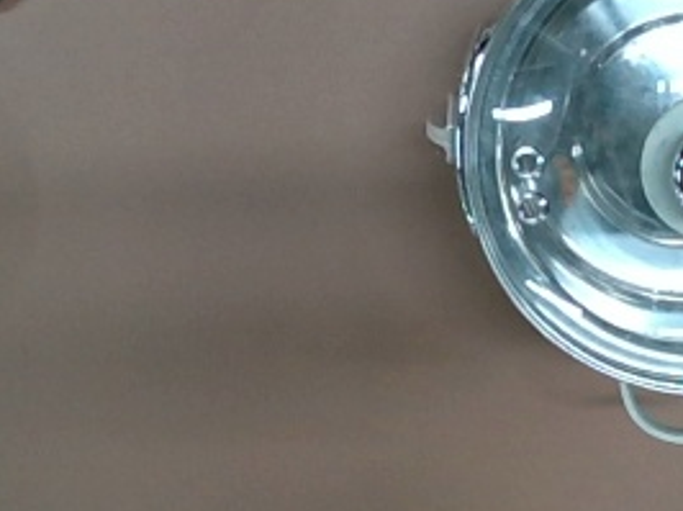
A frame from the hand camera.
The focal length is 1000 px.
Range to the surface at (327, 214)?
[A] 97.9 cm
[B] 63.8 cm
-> [B] 63.8 cm
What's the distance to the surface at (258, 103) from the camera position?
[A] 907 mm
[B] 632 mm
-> [B] 632 mm
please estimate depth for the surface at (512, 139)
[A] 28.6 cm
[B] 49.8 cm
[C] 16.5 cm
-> [B] 49.8 cm
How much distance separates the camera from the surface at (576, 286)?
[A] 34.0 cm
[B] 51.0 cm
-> [B] 51.0 cm
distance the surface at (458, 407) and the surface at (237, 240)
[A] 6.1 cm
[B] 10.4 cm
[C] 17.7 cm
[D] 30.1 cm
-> [C] 17.7 cm
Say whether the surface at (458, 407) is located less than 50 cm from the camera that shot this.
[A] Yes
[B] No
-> [B] No
